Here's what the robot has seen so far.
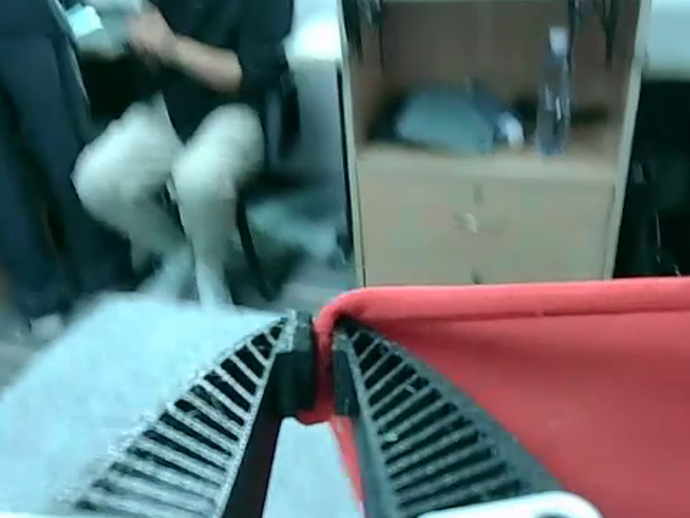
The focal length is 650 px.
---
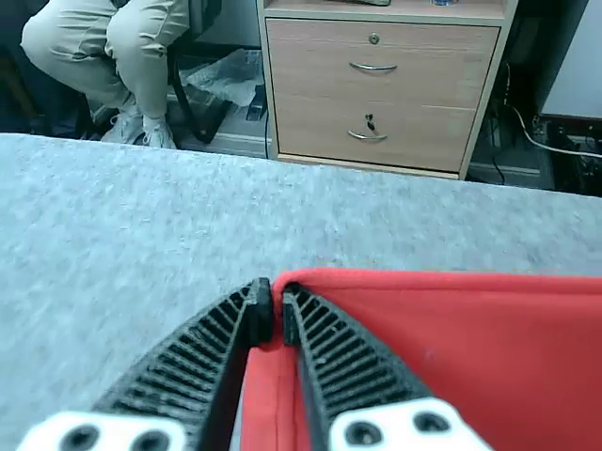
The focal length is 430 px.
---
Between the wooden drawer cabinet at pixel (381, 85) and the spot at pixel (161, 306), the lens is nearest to the spot at pixel (161, 306).
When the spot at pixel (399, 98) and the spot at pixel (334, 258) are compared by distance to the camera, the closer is the spot at pixel (334, 258).
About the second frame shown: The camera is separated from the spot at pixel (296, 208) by 35 centimeters.
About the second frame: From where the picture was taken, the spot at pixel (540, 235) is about 30 centimeters away.
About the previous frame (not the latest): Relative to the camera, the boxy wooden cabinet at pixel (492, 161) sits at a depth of 122 centimeters.
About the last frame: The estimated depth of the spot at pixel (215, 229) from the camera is 35 centimeters.
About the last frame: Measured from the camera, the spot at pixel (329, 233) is 32 centimeters away.
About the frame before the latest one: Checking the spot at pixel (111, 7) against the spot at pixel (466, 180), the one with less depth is the spot at pixel (466, 180).
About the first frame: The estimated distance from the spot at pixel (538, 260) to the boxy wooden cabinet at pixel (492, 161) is 21 centimeters.
